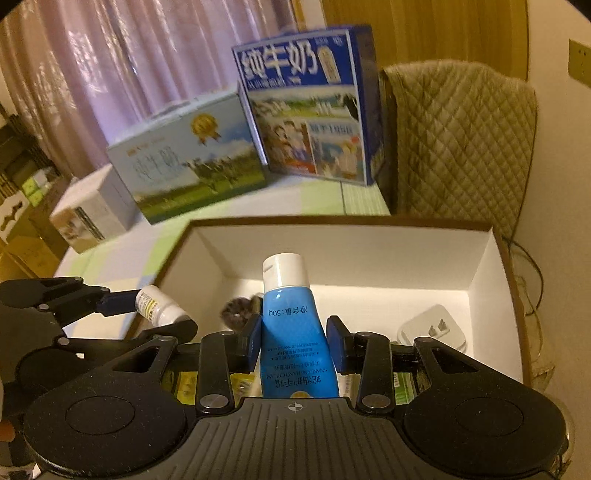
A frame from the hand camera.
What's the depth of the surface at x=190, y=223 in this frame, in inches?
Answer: 12.7
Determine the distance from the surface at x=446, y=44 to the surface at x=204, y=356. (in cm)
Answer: 65.5
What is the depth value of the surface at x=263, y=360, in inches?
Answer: 4.9
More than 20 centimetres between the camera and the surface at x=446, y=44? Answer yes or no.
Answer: Yes
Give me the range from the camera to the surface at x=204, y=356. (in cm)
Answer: 7.8
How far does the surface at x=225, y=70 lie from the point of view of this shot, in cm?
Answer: 112.9
